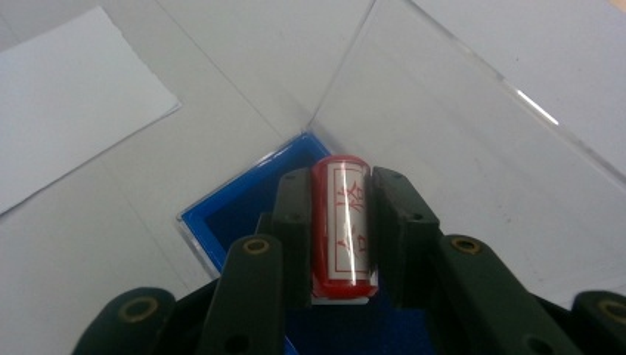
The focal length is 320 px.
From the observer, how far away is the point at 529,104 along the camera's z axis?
0.22m

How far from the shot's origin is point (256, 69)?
0.716 feet

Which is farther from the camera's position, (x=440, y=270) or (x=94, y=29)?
(x=94, y=29)

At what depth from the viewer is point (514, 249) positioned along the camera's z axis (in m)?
0.18

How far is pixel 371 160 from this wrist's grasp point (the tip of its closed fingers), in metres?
0.09

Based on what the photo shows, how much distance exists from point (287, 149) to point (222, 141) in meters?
0.05

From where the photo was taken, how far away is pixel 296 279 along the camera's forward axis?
0.253 feet

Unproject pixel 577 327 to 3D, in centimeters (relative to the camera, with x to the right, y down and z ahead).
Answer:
(4.8, 2.7, 5.7)

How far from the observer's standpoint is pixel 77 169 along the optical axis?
181mm

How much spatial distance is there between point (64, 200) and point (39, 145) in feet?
0.13

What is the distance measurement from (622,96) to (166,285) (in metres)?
0.33

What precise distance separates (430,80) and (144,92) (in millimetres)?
192

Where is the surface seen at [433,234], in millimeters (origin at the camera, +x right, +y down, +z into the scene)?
(28, 13, 74)

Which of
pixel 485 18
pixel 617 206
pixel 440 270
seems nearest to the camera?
pixel 440 270

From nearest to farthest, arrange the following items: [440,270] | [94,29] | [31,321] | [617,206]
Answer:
[440,270] < [31,321] < [617,206] < [94,29]

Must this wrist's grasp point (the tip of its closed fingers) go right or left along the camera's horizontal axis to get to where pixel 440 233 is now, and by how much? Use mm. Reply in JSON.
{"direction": "right", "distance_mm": 21}

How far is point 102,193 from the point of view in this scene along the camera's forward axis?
0.18m

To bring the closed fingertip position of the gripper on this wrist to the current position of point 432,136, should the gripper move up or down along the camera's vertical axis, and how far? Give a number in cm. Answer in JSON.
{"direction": "up", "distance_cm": 3.2}

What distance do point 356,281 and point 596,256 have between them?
0.598 ft

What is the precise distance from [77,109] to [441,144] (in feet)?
0.75

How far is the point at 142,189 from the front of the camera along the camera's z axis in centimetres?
17.9

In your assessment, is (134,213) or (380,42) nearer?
(134,213)

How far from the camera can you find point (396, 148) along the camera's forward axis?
0.662 feet

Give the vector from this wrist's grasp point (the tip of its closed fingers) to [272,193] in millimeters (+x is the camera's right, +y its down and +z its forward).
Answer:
(-30, 2, 55)

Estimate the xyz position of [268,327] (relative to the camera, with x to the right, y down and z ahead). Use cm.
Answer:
(-0.7, 2.3, 4.9)

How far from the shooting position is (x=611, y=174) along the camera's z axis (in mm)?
206

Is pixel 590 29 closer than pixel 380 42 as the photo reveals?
No
